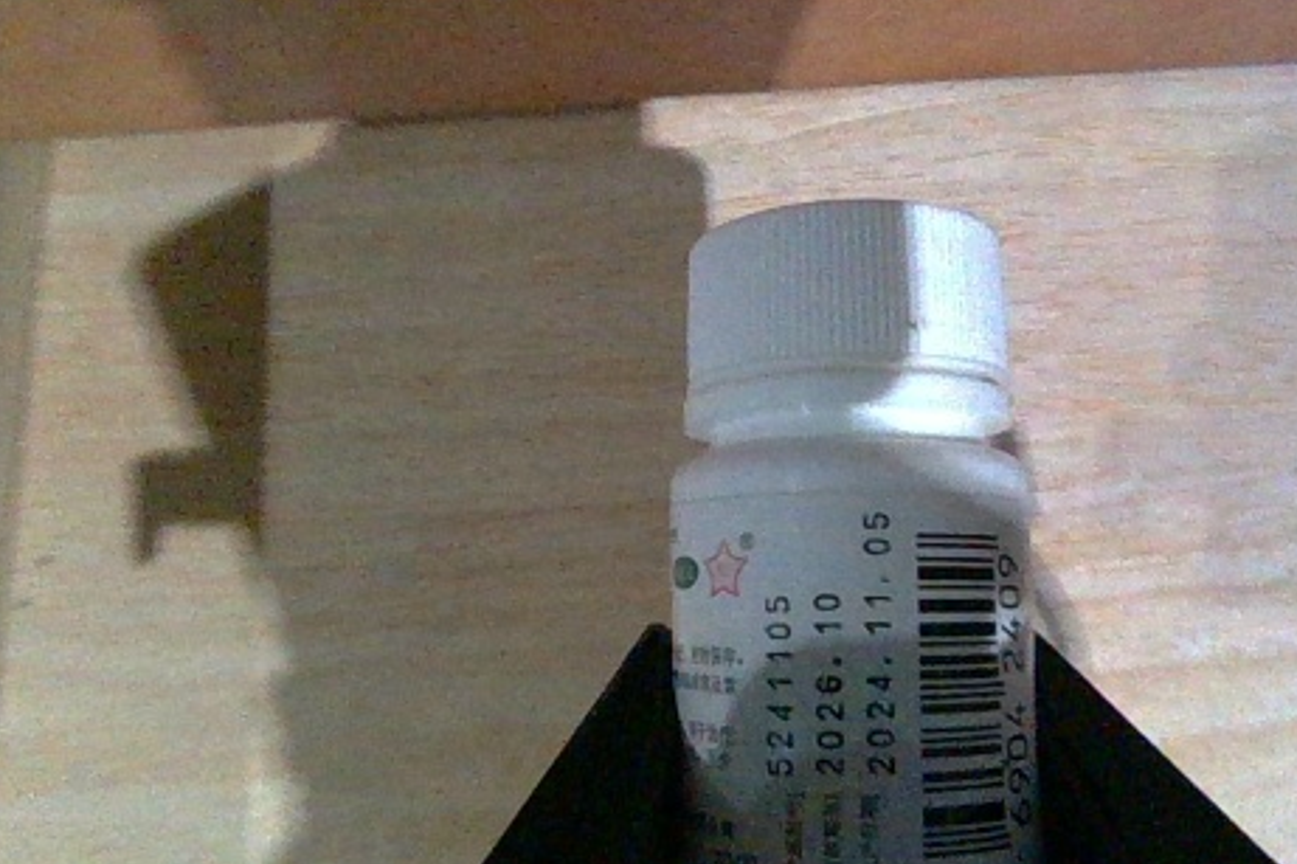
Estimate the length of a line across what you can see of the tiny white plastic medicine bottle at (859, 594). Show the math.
Physical size ≈ 2.7 cm
Edges: (676, 597), (1024, 593)
Size in the image = √((1024 - 676)² + (597 - 593)²) = 348 px
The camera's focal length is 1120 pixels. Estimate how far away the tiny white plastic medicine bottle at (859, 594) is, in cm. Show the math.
Depth = focal length · physical size / size in the image = 1120 · 2.7 / 348 = 8.7 cm
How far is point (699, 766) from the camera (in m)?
0.084
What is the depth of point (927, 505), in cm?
8.3
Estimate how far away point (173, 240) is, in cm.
22.3
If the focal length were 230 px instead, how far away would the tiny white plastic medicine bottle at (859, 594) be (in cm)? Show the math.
Depth = focal length · physical size / size in the image = 230 · 2.7 / 348 = 1.8 cm
